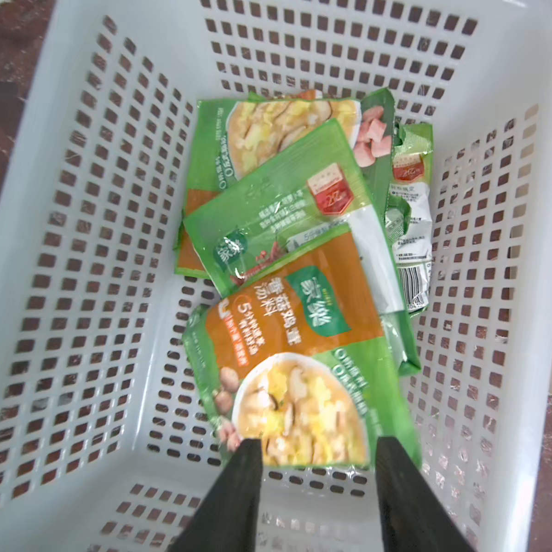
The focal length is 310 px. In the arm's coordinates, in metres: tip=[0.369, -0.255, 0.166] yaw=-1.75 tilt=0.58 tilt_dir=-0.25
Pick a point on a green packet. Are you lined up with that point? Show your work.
Green packet: pixel (289, 353)
Going straight down, the gripper lands at: (310, 379)
Error right in the image ≈ -0.013 m
Error up in the image ≈ 0.015 m
Image right, in the arm's axes = (cos(yaw), sin(yaw)) = (cos(-1.75), sin(-1.75)) = (-0.178, -0.984)
Image up, in the arm's axes = (-sin(yaw), cos(yaw)) = (0.984, -0.178)
Move = error right · image right + error up · image up = -0.013 · (-0.178, -0.984) + 0.015 · (0.984, -0.178) = (0.017, 0.010) m
Goal = tip + move = (0.369, -0.255) + (0.017, 0.010) = (0.386, -0.245) m
Length of the move = √(0.017² + 0.010²) = 0.01972 m
Lined up (within 0.02 m)? 0.01972 < 0.02, so yes
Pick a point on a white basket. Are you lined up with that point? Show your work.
White basket: pixel (74, 458)
Going straight down, the gripper lands at: (310, 379)
Error right in the image ≈ -0.146 m
Error up in the image ≈ -0.046 m
Image right, in the arm's axes = (cos(yaw), sin(yaw)) = (cos(-1.75), sin(-1.75)) = (-0.178, -0.984)
Image up, in the arm's axes = (-sin(yaw), cos(yaw)) = (0.984, -0.178)
Move = error right · image right + error up · image up = -0.146 · (-0.178, -0.984) + (-0.046) · (0.984, -0.178) = (-0.019, 0.152) m
Goal = tip + move = (0.369, -0.255) + (-0.019, 0.152) = (0.350, -0.103) m
Length of the move = √((-0.019)² + 0.152²) = 0.153 m
Lined up (within 0.02 m)? 0.153 ≥ 0.02, so no
